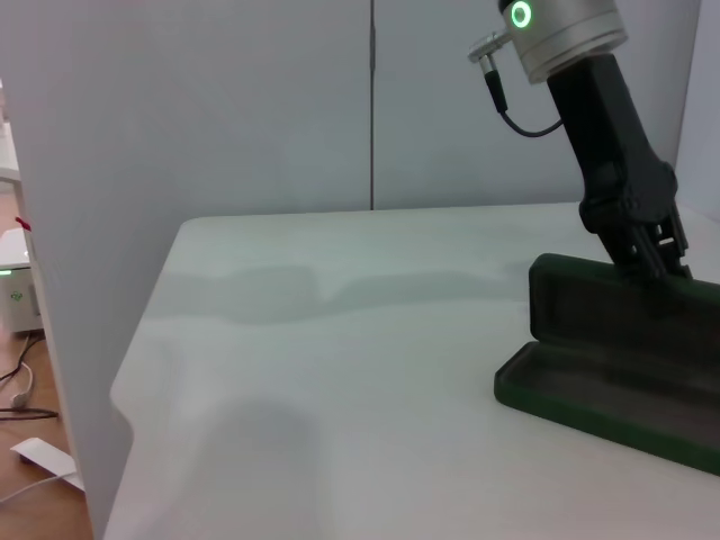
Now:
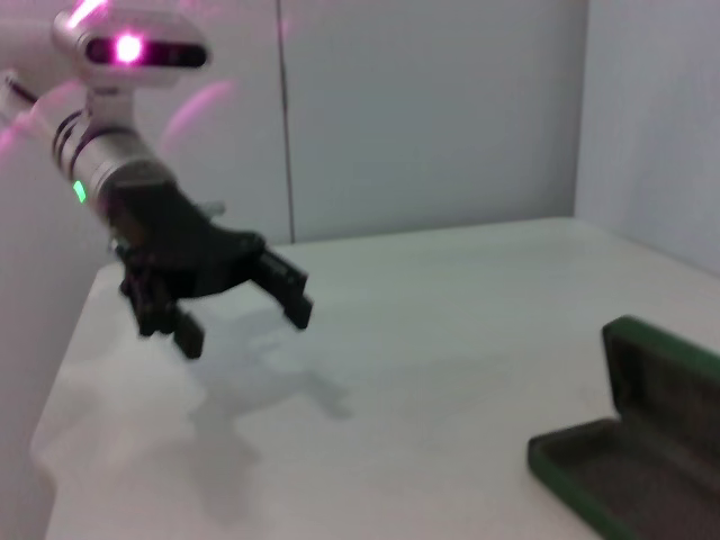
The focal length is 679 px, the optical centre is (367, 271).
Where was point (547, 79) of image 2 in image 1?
[653, 50]
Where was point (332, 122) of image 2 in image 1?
[420, 86]
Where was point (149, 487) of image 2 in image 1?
[217, 443]
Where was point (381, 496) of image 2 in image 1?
[446, 477]
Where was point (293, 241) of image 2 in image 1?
[372, 208]
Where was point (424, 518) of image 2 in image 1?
[489, 504]
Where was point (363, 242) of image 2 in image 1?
[443, 212]
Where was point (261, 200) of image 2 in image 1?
[342, 164]
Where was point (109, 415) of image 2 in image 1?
[184, 368]
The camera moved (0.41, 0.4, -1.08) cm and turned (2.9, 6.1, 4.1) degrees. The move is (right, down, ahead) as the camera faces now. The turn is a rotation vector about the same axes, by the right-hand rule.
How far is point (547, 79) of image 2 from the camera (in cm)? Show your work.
Match in image 1: (653, 50)
Lens distortion: small
With the camera's turn undone = (653, 50) rotated by (-2.9, -6.1, -4.1) degrees = (553, 78)
Shift in x = 553 - 547 = 6 px, too small to triangulate
Depth by eye ≈ 83.8 cm
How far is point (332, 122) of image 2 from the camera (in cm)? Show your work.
Match in image 1: (420, 86)
Lens distortion: small
With the camera's turn undone = (420, 86) rotated by (-2.9, -6.1, -4.1) degrees = (335, 122)
Shift in x = 335 - 332 = 3 px, too small to triangulate
Depth by eye ≈ 77.5 cm
